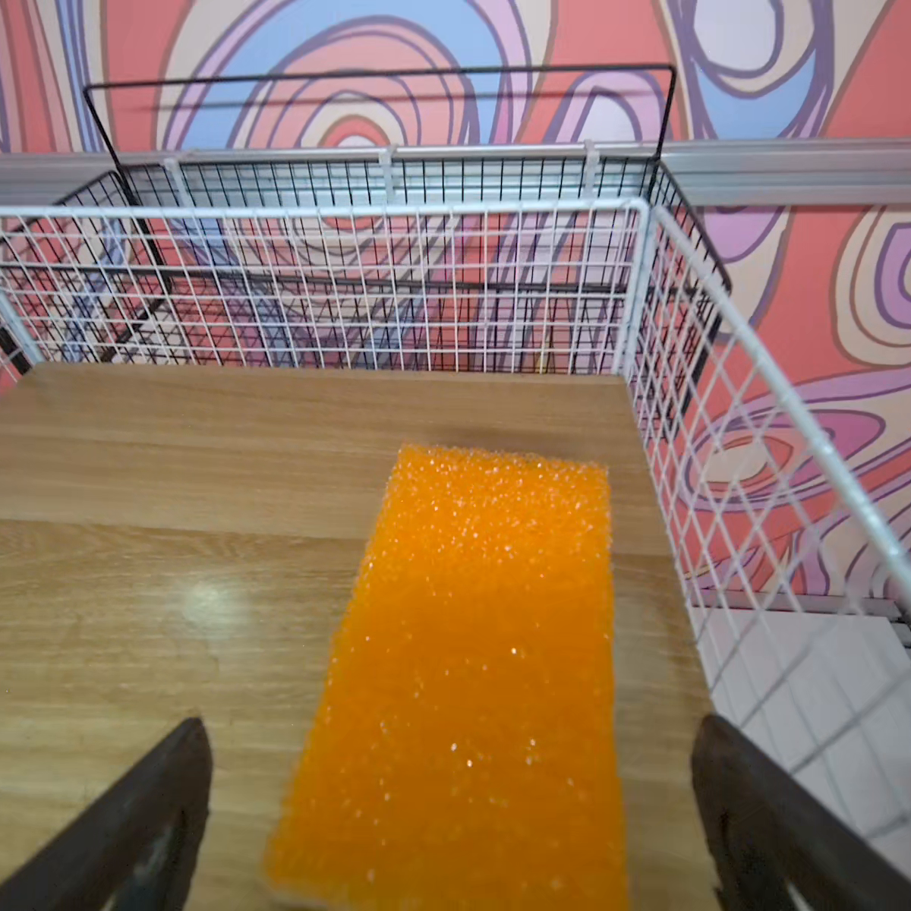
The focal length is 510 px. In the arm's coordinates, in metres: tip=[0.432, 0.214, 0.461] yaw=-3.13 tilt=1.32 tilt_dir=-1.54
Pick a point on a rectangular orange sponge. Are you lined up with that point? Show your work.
Rectangular orange sponge: at (455, 789)
Going straight down, the gripper lands at: (442, 780)
Gap right in the image ≈ 0.003 m
Gap up in the image ≈ -0.002 m
Image right, in the arm's axes = (cos(yaw), sin(yaw)) = (cos(-3.13), sin(-3.13)) = (-1.000, -0.012)
Image up, in the arm's axes = (-sin(yaw), cos(yaw)) = (0.012, -1.000)
Move = gap right × image right + gap up × image up = 0.003 × (-1.000, -0.012) + (-0.002) × (0.012, -1.000) = (-0.003, 0.002) m
Target = tip + move = (0.432, 0.214) + (-0.003, 0.002) = (0.429, 0.216) m
Distance to move = √((-0.003)² + 0.002²) = 0.004 m
Lined up (within 0.02 m)? 0.004 < 0.02, so yes
